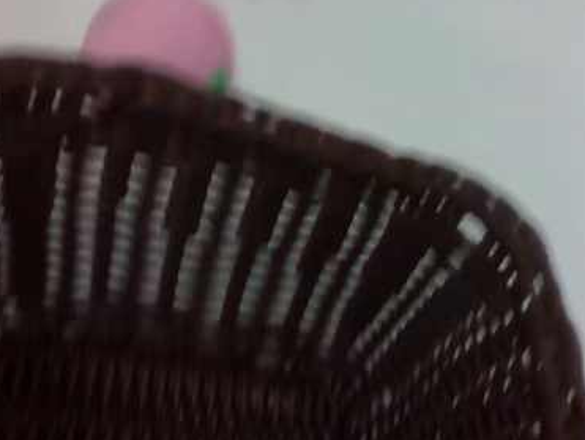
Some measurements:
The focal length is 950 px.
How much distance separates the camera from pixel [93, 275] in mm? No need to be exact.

roughly 374 mm

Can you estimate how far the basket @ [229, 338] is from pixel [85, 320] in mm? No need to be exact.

roughly 56 mm

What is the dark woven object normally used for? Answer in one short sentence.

It is normally used for holding or carrying things.

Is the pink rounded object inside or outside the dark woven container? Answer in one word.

Outside

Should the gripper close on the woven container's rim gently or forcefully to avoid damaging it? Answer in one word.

Gently

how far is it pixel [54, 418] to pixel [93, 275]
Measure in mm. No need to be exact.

roughly 55 mm

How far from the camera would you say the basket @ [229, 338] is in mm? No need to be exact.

roughly 393 mm

